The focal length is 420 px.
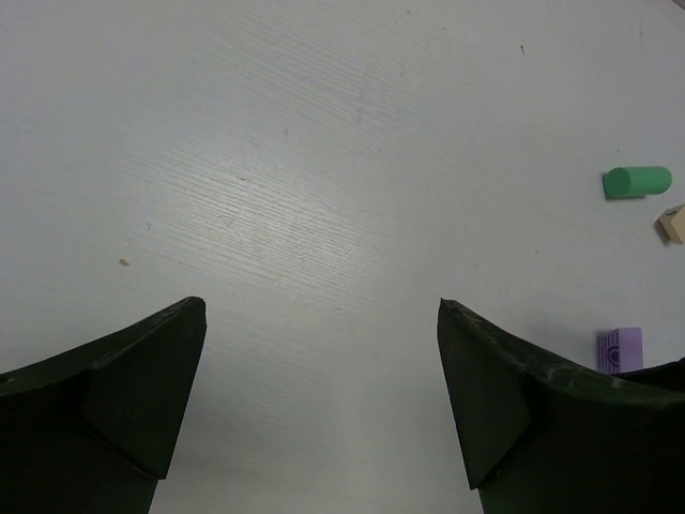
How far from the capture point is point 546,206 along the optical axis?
404mm

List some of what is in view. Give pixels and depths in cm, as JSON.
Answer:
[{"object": "cream block", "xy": [673, 223], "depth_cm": 43.6}, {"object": "purple block", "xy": [620, 350], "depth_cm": 39.0}, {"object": "mint green cylinder", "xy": [636, 181], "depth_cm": 40.7}]

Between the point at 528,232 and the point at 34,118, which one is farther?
the point at 528,232

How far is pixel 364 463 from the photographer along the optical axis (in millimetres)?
328

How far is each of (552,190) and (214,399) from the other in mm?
360

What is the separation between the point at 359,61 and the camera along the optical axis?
0.351 metres

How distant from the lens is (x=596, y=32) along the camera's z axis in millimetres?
443

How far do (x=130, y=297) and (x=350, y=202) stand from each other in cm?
17.7

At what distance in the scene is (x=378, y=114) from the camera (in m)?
0.354

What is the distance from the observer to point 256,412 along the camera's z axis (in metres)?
0.305

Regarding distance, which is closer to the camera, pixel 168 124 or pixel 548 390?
pixel 548 390

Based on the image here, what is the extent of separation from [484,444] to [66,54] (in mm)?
339

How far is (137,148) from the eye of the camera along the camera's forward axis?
29.2cm

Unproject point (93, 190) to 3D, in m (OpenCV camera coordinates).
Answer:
(-0.163, -0.048, 0.282)

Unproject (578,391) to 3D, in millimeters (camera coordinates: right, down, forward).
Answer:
(40, 22, 69)

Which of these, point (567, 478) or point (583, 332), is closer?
point (567, 478)

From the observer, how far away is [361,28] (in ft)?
1.163

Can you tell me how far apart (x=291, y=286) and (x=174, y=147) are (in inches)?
5.18
